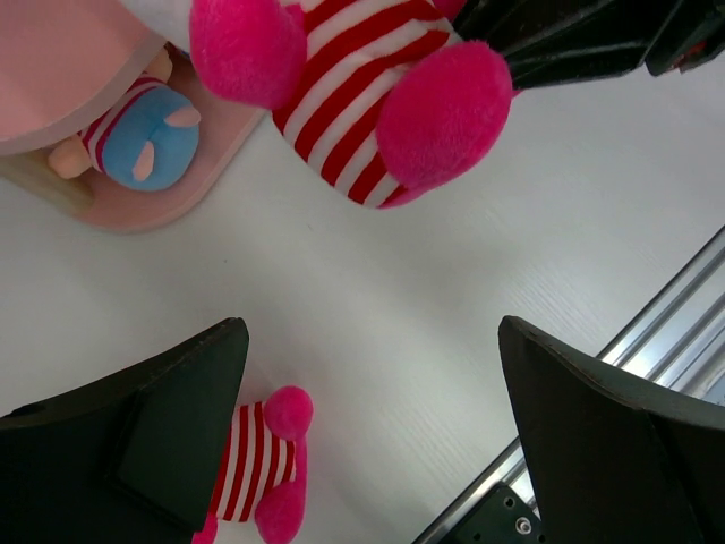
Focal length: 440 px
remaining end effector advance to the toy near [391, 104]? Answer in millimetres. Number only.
44

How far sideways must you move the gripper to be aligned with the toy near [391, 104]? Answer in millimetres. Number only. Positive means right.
6

